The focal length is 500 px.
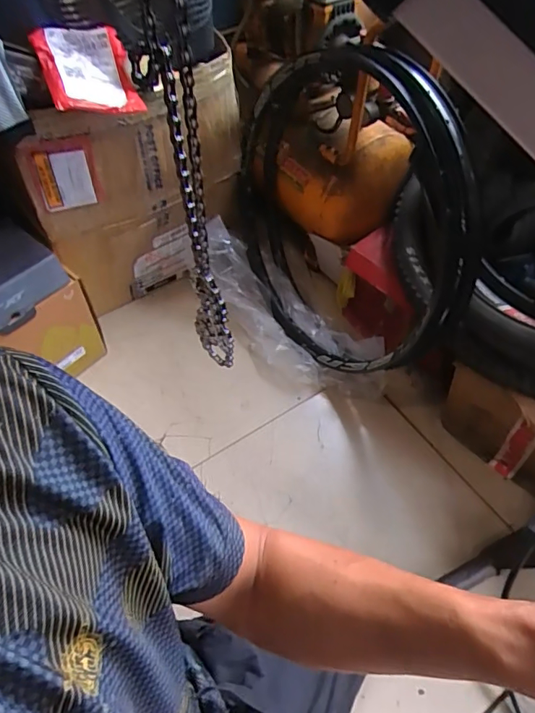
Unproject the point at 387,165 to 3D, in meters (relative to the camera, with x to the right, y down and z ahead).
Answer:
(0.246, -0.390, 1.022)

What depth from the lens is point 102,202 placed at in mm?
934

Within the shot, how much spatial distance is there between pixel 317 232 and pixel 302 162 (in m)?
0.153

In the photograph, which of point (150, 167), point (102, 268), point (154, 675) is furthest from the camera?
point (102, 268)

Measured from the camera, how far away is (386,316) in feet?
3.680

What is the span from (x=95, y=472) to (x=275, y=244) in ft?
3.443

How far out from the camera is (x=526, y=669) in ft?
0.746

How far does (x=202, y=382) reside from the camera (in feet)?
3.560

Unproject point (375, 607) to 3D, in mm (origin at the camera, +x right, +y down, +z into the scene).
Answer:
(65, 152, 302)

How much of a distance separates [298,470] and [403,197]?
603mm

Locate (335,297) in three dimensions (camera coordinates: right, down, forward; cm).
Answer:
(16.6, -14.3, 121.2)

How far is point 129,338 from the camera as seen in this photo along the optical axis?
3.685ft

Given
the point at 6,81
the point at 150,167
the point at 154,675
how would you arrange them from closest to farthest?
the point at 154,675 → the point at 6,81 → the point at 150,167

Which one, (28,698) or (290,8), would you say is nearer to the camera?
(28,698)

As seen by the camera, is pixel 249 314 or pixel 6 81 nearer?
pixel 6 81

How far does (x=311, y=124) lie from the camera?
1.058 m

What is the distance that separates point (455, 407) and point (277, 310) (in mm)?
447

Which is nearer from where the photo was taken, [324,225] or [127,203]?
[127,203]

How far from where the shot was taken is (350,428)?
1077 mm

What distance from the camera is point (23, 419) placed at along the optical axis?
9.82 inches

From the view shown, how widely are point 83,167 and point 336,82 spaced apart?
543 millimetres

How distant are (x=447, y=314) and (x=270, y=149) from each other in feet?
1.842

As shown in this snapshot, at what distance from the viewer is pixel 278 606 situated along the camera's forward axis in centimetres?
35.9
